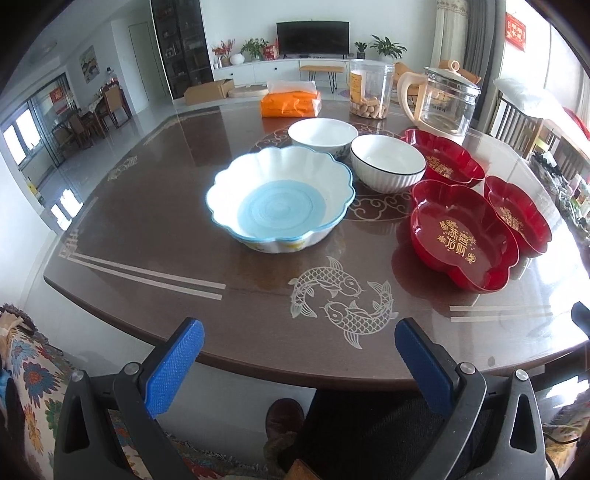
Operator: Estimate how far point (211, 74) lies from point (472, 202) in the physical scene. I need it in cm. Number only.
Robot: 334.9
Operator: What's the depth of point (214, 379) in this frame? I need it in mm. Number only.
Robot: 702
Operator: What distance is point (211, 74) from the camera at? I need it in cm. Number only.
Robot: 217.6
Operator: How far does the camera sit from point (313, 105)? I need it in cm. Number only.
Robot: 45.9
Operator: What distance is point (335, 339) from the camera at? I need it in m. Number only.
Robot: 0.202
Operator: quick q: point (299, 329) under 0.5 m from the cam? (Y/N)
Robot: Y.
